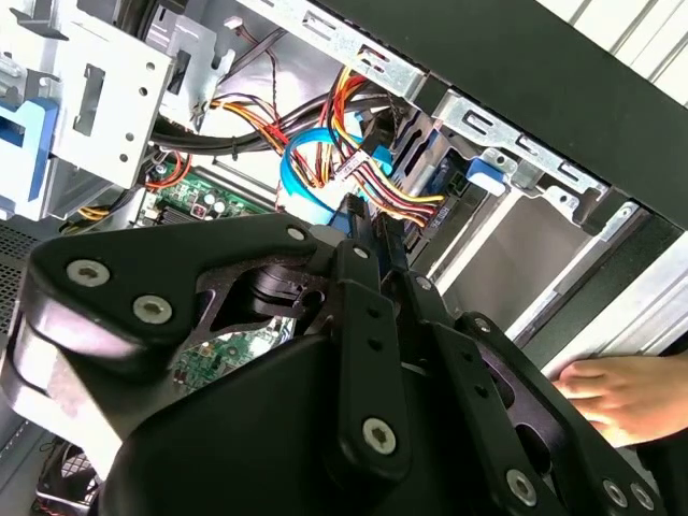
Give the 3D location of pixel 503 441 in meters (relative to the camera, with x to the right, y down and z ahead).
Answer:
(0.028, 0.033, 0.074)

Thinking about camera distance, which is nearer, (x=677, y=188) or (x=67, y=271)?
(x=67, y=271)

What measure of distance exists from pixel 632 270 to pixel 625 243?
1.5cm

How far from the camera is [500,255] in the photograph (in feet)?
0.977

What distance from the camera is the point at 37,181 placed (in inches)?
7.13

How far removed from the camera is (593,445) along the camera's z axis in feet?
0.294

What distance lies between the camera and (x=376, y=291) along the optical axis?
10.7 cm

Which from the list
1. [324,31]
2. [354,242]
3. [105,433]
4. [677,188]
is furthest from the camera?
[677,188]

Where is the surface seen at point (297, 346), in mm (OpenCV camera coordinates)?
(-9, 18, 85)

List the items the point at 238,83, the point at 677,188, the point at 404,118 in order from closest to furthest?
the point at 677,188
the point at 404,118
the point at 238,83

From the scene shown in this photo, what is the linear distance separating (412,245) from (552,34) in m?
0.104

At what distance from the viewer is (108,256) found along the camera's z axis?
0.240 ft

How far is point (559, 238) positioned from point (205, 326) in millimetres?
199

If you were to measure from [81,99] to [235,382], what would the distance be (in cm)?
15.7

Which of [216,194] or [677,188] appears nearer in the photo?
[677,188]

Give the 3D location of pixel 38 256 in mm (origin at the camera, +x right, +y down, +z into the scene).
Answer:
(-48, 0, 66)

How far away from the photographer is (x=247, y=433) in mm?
63

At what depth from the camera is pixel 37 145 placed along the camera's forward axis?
16.9 centimetres

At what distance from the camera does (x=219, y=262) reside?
0.087 metres

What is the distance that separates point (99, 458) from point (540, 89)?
170mm

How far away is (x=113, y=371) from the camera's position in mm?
66

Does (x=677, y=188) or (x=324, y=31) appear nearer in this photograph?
(x=324, y=31)

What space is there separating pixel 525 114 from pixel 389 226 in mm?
68
